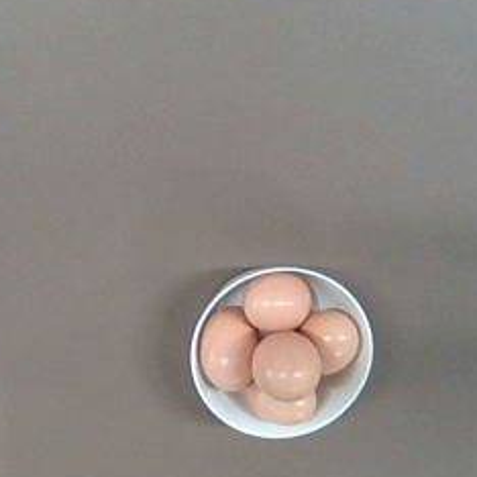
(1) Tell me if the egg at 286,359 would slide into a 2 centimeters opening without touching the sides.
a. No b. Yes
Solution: a
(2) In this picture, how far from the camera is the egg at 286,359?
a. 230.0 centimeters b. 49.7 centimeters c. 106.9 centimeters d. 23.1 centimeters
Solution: b
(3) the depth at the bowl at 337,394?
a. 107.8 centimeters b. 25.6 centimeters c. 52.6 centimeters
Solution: c
